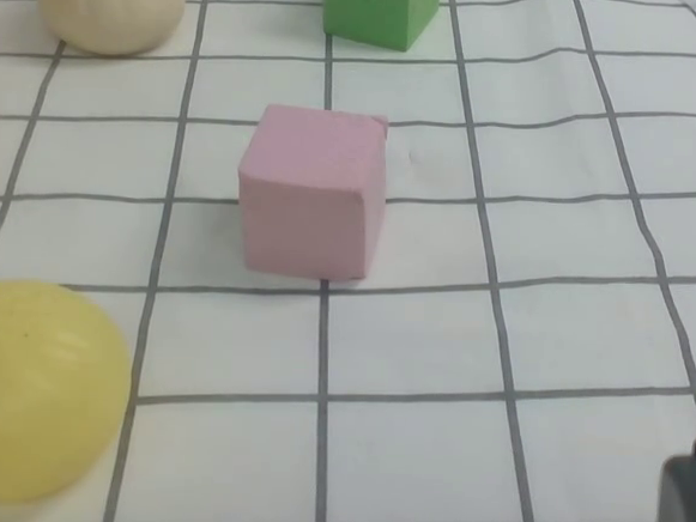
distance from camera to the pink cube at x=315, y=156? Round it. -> 12 inches
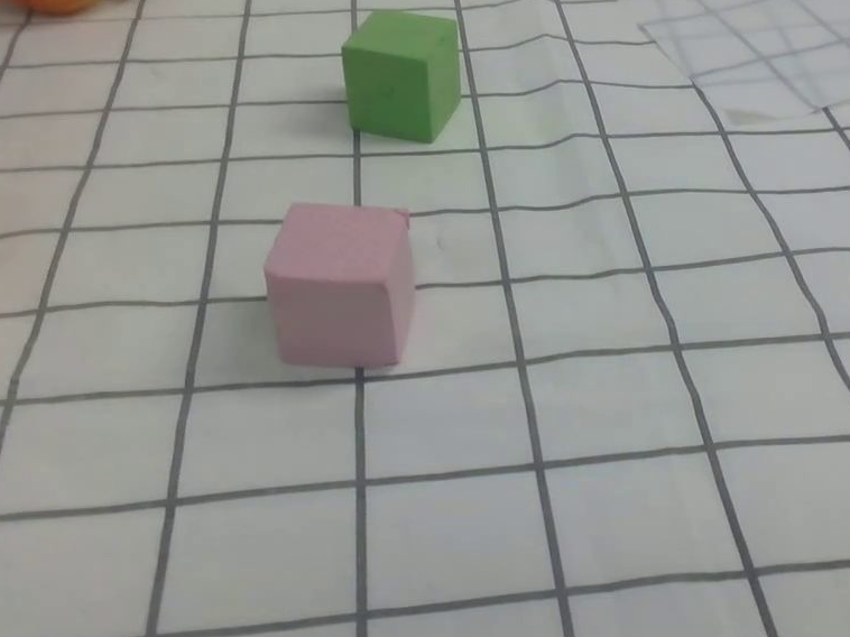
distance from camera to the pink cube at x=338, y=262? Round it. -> 11 inches
